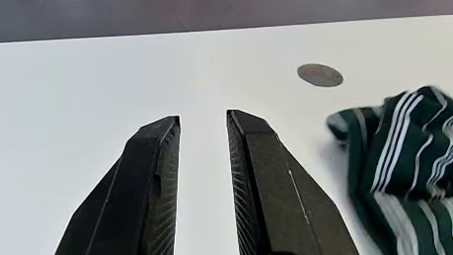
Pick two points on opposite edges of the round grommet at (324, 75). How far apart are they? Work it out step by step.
Real size ≈ 5.3 cm
Endpoints: (297, 70), (342, 79)
Apparent size = √((342 - 297)² + (79 - 70)²) = 46 px
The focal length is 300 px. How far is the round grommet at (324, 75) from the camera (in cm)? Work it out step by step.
Distance from the camera = focal length · real size / apparent size = 300 · 5.3 / 46 = 34.6 cm
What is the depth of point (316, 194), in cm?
6.1
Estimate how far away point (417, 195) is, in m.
0.214
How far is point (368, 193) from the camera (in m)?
0.216
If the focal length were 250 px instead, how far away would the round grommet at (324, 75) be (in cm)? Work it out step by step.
Distance from the camera = focal length · real size / apparent size = 250 · 5.3 / 46 = 28.8 cm
